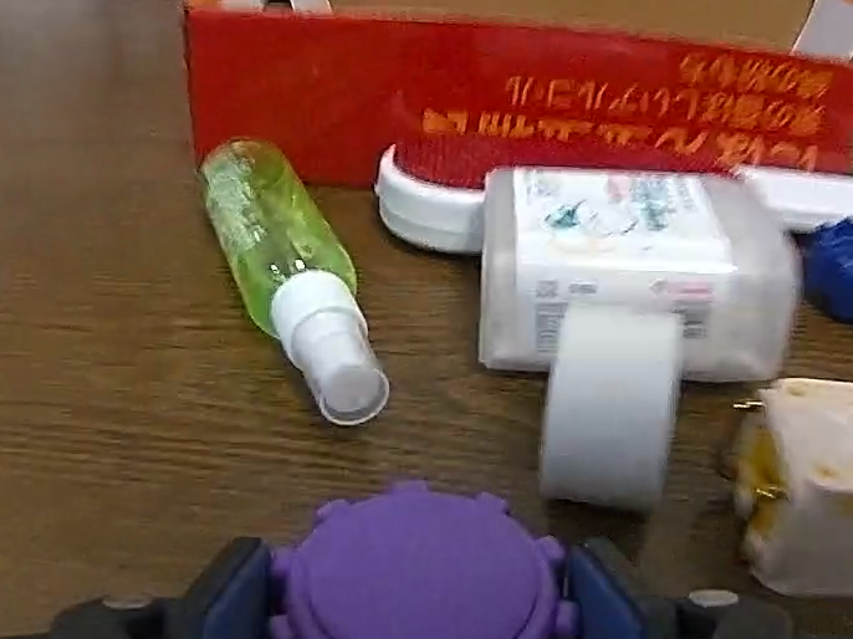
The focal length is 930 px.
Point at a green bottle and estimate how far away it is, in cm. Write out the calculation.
Position in the image: (287, 262)
Opposite edges: (248, 311), (345, 251)
Size in pixels = √((345 - 248)² + (311 - 251)²) = 114 px
Physical size ≈ 3.2 cm
Depth = focal length × physical size / size in pixels = 930 × 3.2 / 114 = 26.1 cm
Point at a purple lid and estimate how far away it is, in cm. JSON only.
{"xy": [425, 622], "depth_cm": 13.2}
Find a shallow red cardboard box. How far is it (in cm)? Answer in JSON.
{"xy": [336, 44], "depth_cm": 30.2}
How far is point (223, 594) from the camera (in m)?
0.118
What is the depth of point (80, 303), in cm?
27.3
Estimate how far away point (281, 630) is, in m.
0.132
